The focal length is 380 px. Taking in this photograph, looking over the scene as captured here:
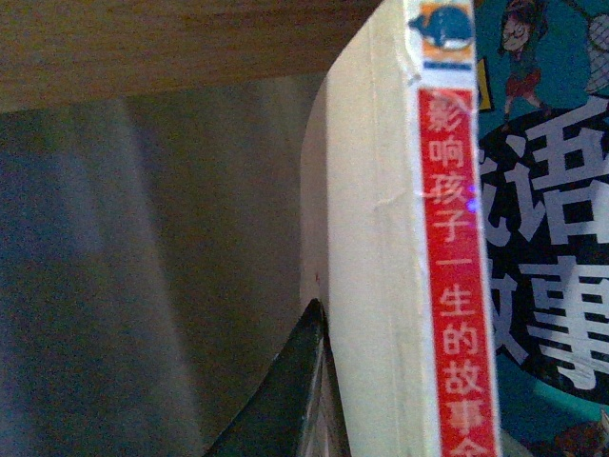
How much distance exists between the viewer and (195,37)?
0.235 m

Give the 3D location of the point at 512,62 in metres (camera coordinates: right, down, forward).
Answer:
(0.071, -0.059, 0.129)

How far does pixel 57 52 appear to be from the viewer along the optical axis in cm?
22.1

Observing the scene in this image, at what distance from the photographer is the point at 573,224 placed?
11.6 cm

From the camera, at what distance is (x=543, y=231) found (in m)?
0.126

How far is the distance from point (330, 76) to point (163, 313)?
1.122 ft

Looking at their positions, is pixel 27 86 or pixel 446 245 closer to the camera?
pixel 446 245

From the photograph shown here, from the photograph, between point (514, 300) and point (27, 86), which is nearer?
point (514, 300)

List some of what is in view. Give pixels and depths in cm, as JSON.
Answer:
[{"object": "teal-covered book", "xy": [547, 239], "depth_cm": 12.5}]

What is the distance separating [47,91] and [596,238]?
0.321m

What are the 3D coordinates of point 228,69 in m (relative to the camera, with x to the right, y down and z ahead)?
(-0.058, -0.126, 0.290)

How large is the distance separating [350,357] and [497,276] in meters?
0.100

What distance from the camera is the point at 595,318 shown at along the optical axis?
0.114m

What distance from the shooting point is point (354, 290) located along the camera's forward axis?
0.071 meters

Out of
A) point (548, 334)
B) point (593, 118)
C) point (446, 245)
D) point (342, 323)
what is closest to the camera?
point (446, 245)

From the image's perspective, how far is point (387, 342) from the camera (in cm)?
6.2

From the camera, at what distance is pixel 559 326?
0.409 ft
